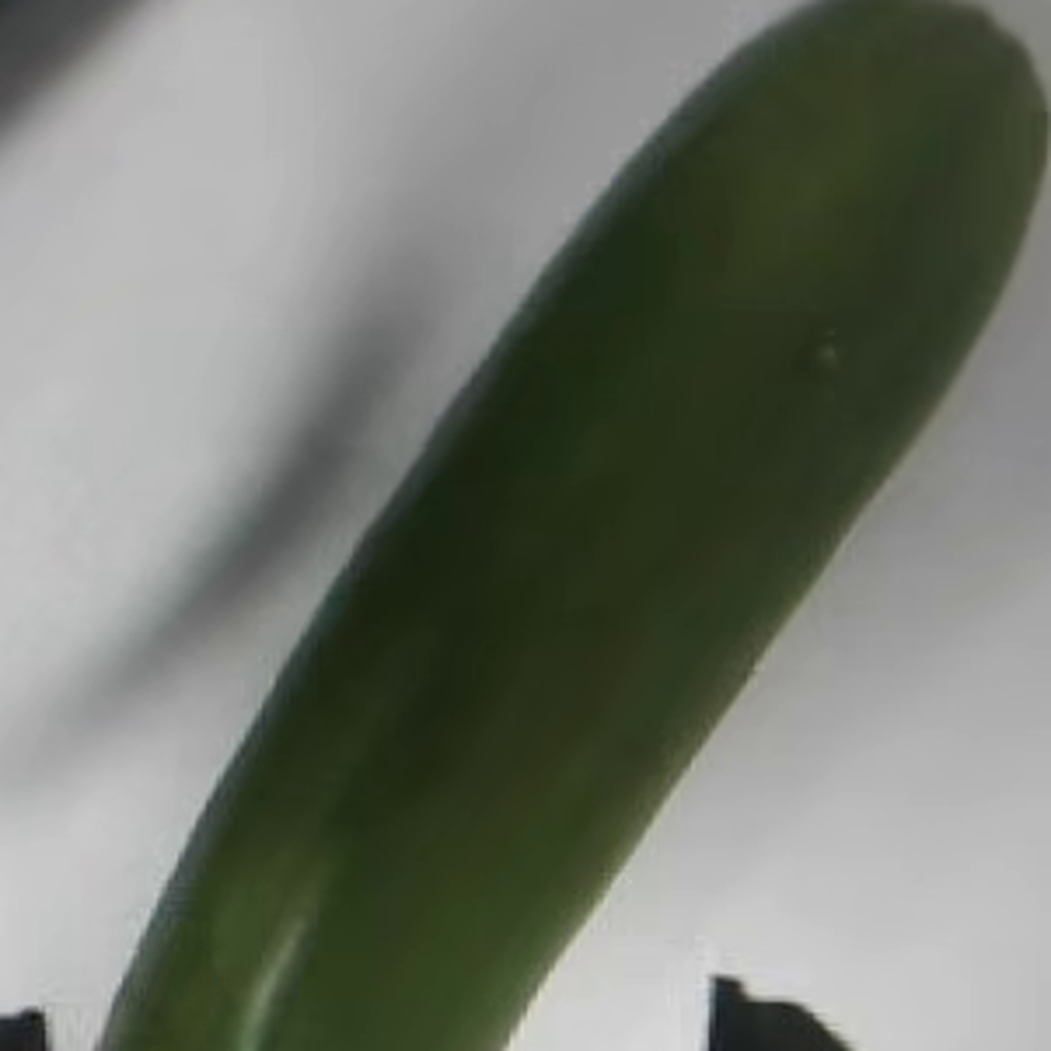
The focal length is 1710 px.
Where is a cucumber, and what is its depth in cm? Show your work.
Location: (654, 462)
Edges: (357, 556), (679, 772)
Size in the image = √((679 - 357)² + (772 - 556)²) = 388 px
Real size ≈ 4.2 cm
Depth = focal length · real size / size in the image = 1710 · 4.2 / 388 = 18.5 cm
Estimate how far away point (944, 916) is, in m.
0.210
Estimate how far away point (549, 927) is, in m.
0.185
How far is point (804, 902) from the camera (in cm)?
21.1
